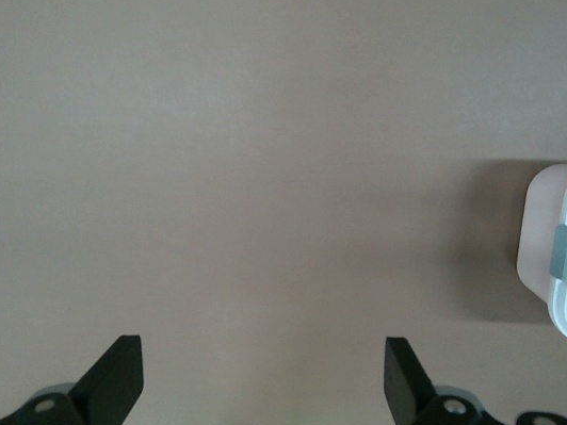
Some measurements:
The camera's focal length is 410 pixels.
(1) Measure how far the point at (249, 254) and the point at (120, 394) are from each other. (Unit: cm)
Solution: The distance is about 51.4 cm.
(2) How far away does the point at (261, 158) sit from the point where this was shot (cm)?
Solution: 62.2 cm, roughly.
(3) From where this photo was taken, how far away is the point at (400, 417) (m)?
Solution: Approximately 0.129 m.
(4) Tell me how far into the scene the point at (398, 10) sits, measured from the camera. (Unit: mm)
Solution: Depth: 577 mm.
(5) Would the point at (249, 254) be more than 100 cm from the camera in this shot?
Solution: no
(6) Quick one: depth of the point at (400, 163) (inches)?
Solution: Somewhere near 24.3 in.
